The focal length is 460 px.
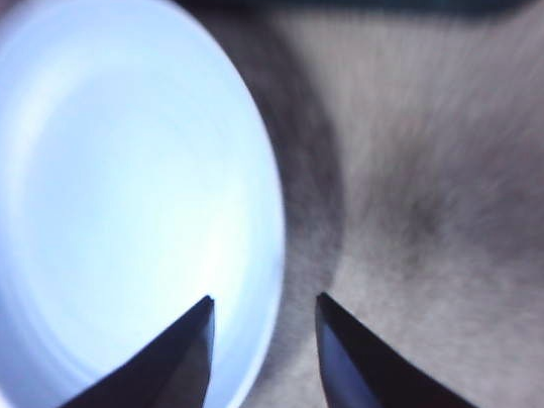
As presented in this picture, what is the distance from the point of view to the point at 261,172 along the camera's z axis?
0.17 m

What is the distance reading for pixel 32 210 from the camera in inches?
9.03

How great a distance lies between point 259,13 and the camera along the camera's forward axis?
0.570 ft

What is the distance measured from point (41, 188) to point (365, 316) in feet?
0.55

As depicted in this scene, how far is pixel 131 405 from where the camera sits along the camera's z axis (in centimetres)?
7.1

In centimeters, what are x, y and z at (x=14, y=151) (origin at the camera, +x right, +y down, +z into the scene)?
(-12.8, -2.6, 22.7)

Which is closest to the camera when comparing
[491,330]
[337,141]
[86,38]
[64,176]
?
[491,330]

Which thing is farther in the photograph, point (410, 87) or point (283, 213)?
point (283, 213)

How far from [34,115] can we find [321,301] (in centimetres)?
17.6

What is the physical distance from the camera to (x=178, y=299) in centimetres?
18.9

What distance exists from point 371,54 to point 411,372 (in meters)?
0.11

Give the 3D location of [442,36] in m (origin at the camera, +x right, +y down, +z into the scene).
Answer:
(0.053, -0.052, 0.143)

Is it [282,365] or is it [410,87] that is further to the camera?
[282,365]

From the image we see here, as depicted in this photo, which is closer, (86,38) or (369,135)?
(369,135)

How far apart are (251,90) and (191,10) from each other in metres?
0.05

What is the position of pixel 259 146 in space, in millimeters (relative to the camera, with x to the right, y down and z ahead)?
(-4, -21, 165)

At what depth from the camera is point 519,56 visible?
133 millimetres

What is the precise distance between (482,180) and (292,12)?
8.9cm

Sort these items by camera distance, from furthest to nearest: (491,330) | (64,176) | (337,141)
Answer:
(64,176)
(337,141)
(491,330)

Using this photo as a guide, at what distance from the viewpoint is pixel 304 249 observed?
0.551 feet

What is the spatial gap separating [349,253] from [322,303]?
0.143 feet

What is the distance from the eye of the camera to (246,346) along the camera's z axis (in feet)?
0.55

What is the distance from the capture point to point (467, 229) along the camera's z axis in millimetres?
142
